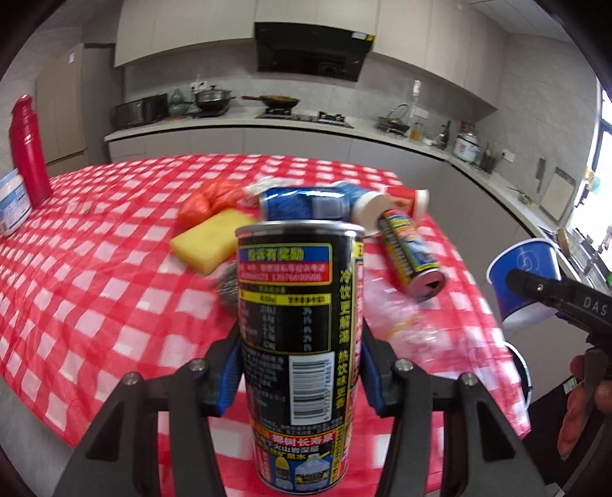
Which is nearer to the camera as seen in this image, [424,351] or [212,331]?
[424,351]

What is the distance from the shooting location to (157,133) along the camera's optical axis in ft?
4.534

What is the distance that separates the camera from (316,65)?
1.440 metres

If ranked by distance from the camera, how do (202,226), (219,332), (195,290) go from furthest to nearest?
(202,226)
(195,290)
(219,332)

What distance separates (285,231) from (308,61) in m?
2.081

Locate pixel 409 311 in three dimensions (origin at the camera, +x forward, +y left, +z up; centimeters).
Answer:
(17.7, -9.1, -4.2)

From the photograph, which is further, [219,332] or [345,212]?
[345,212]

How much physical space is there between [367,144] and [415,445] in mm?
1766

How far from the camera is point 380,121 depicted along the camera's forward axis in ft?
5.533

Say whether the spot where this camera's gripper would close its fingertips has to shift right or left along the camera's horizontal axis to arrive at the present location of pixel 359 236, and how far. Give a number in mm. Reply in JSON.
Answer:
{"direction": "right", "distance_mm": 22}

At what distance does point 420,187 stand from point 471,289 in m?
1.748

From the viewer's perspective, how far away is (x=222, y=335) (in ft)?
0.640

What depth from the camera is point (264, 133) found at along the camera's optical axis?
145.3 centimetres

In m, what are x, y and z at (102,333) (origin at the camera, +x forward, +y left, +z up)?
(0.165, 0.196, -0.073)

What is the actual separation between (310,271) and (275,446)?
0.242 ft

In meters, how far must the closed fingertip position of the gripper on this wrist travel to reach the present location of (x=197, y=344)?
0.110

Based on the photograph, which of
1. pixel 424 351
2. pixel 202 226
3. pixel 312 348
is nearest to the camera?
pixel 312 348

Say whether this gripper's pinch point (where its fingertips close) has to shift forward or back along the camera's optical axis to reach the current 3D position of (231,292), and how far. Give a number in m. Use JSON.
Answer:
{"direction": "forward", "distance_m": 0.058}

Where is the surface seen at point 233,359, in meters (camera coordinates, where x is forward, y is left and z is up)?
(0.082, 0.025, -0.038)

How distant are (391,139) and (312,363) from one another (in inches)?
71.63

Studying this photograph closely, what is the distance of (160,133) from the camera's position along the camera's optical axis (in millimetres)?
1383

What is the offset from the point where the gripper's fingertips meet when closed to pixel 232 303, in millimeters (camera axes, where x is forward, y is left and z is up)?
(59, 56, -2)

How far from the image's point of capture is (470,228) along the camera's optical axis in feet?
4.348

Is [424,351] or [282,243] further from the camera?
[424,351]

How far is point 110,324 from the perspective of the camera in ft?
0.574

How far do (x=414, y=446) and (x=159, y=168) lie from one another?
2.122 ft

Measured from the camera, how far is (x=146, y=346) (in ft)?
0.556
